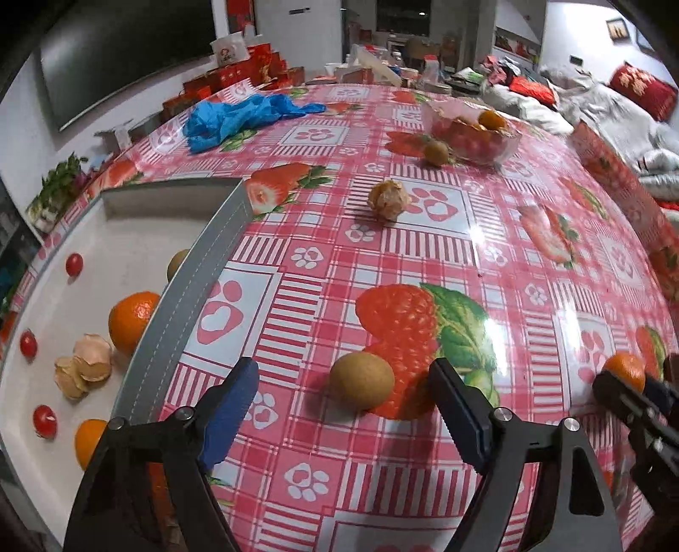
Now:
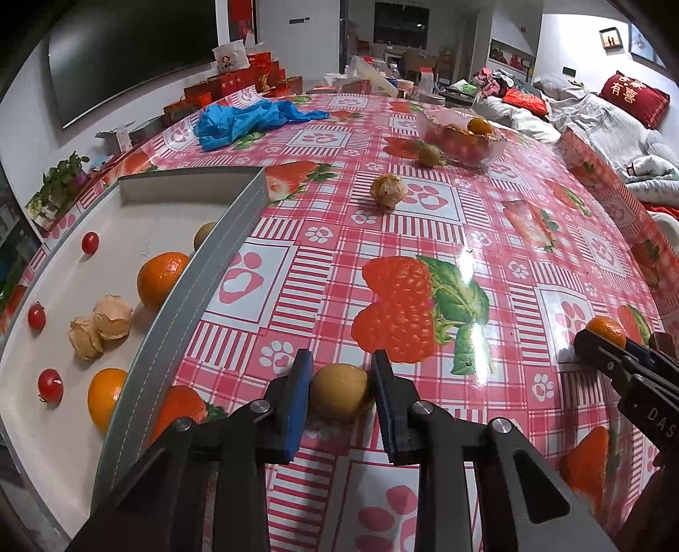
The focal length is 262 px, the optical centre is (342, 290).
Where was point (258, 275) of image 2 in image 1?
[237, 310]
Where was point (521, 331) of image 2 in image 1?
[535, 373]
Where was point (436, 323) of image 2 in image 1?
hidden
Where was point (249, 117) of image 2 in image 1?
[238, 114]
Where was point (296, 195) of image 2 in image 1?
[284, 206]
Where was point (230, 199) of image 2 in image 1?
[209, 217]
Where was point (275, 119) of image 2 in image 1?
[267, 114]
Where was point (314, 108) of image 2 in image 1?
[311, 100]
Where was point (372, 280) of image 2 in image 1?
[367, 316]
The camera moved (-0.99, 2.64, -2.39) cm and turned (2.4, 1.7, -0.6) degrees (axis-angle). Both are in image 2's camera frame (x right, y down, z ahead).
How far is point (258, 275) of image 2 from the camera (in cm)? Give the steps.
In image 1: (237, 310)
Lens distortion: small
With the camera's turn undone = (237, 310) rotated by (-2.4, -1.7, 0.6) degrees = (227, 320)
Parallax in y = 320 - 275 = 45 px
Pixels from centre = 320 - 290 = 30 px
Depth = (focal length * move down - pixels from centre * move ahead) / parallax = (262 * 2.64 - 30 * (-2.39)) / 45 = (691.68 - (-71.7)) / 45 = 763.38 / 45 = 17.0 cm
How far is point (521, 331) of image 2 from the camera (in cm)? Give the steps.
In image 1: (535, 373)
Lens distortion: too large to triangulate
Depth: about 13.9 cm
